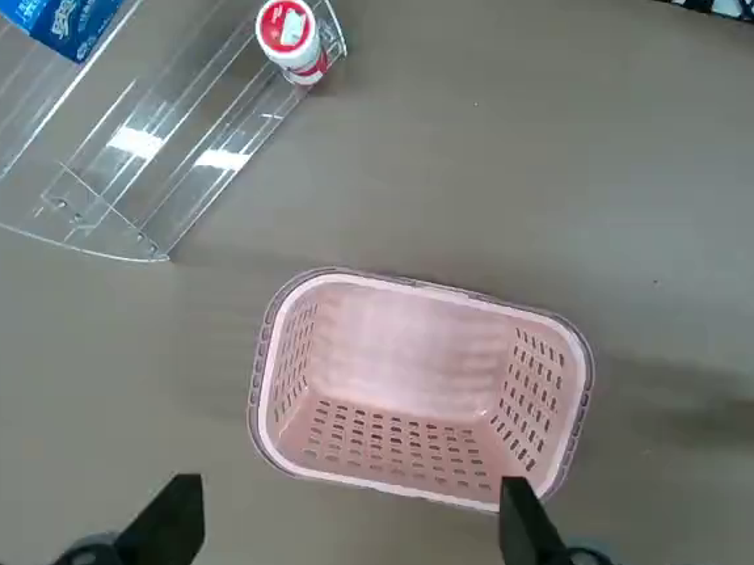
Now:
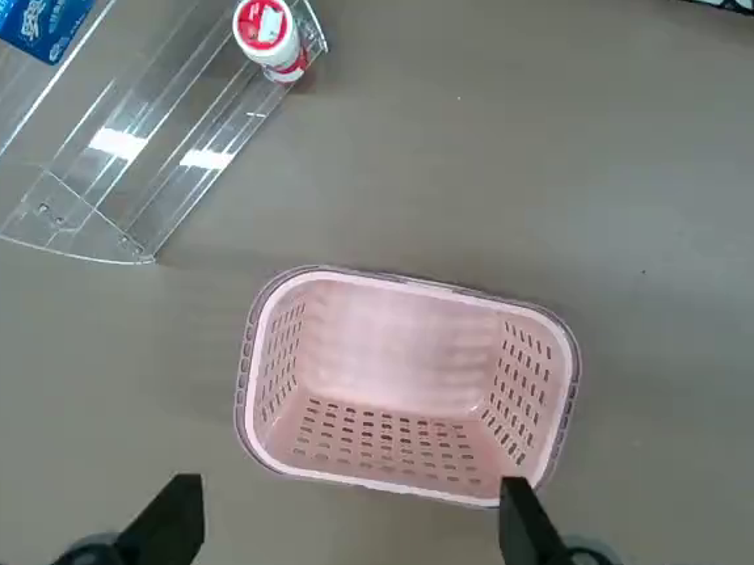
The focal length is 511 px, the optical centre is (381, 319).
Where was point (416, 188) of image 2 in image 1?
[431, 192]
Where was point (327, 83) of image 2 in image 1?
[346, 85]
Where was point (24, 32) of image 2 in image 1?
[54, 30]
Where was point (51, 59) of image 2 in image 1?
[78, 58]
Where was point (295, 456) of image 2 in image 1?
[306, 458]
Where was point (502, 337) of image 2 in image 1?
[514, 343]
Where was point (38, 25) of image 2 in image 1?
[68, 24]
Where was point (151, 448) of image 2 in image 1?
[161, 446]
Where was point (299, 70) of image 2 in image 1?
[319, 72]
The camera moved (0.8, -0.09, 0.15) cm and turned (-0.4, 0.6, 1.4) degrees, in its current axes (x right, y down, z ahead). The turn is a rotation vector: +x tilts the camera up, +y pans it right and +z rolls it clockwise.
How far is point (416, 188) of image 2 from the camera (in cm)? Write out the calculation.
In image 1: (431, 192)
Lens distortion: small
With the camera's turn undone = (431, 192) rotated by (0.4, -0.6, -1.4) degrees = (423, 187)
Parallax in x = 423 − 416 = 7 px, too small to triangulate
Depth ≈ 59.1 cm
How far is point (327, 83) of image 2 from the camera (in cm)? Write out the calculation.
In image 1: (346, 85)
Lens distortion: small
With the camera's turn undone = (346, 85) rotated by (0.4, -0.6, -1.4) degrees = (335, 81)
Parallax in x = 335 − 327 = 8 px, too small to triangulate
Depth ≈ 56.7 cm
